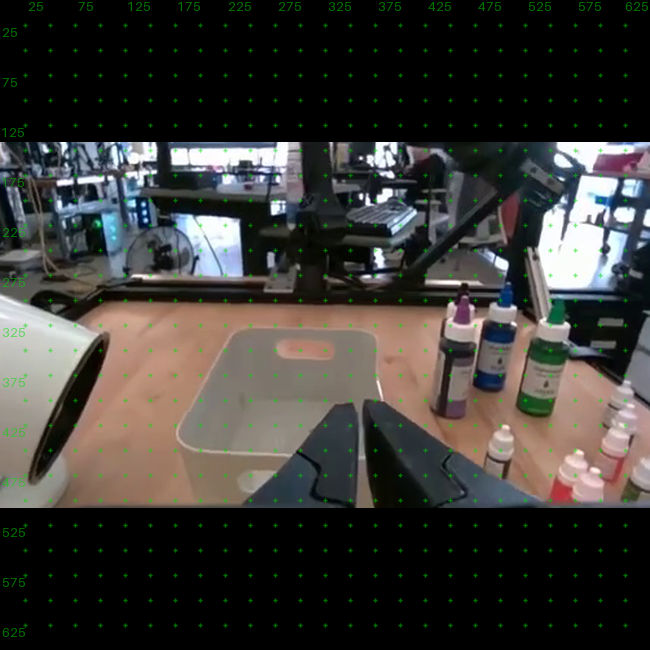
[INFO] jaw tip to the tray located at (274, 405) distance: 32.7 cm
